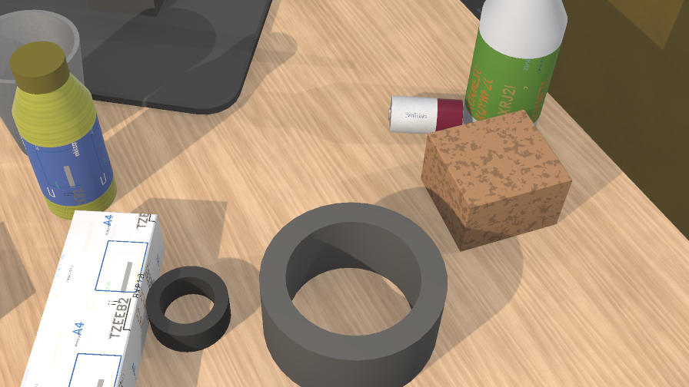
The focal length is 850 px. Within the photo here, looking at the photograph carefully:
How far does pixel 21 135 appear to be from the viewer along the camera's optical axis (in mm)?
503

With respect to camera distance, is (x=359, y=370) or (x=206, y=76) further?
(x=206, y=76)

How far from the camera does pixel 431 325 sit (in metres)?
0.456

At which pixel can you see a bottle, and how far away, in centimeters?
(61, 131), 49.1 centimeters

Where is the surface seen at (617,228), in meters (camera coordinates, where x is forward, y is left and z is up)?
(0.562, -0.181, -0.023)

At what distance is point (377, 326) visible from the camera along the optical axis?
0.509 m

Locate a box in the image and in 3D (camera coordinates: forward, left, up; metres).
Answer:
(494, 179), at (0.524, -0.092, 0.009)

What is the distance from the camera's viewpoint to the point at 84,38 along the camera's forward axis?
0.650 m

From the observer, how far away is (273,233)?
0.551 meters

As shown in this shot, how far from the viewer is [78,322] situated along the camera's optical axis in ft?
1.519

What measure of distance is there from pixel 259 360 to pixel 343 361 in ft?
0.231

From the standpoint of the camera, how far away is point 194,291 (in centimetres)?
51.7

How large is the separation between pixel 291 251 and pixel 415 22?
0.925 feet

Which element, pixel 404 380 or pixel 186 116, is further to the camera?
pixel 186 116

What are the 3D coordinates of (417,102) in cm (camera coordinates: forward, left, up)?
(59.4, -5.1, 6.4)

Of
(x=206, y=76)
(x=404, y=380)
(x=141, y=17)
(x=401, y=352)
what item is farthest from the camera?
(x=141, y=17)

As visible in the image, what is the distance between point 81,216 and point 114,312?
0.074 metres

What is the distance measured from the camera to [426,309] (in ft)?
1.517

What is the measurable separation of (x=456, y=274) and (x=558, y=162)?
0.095 m
